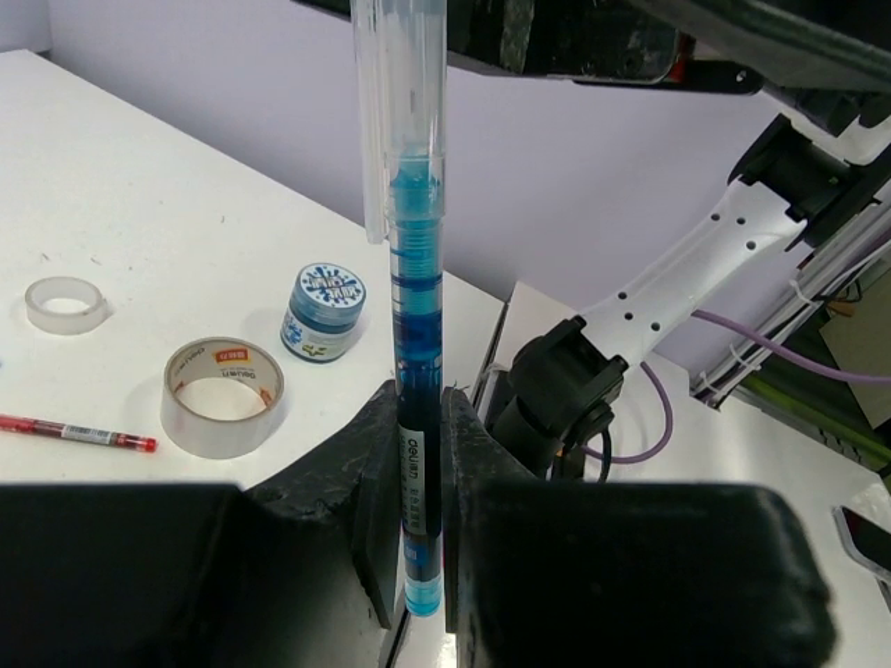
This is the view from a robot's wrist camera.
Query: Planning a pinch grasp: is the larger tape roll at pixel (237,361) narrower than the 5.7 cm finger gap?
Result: no
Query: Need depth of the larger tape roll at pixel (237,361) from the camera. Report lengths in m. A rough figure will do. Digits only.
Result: 0.45
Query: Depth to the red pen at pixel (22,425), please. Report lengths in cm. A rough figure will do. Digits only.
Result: 36
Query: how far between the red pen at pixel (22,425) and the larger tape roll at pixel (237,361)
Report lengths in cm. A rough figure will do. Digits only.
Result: 15
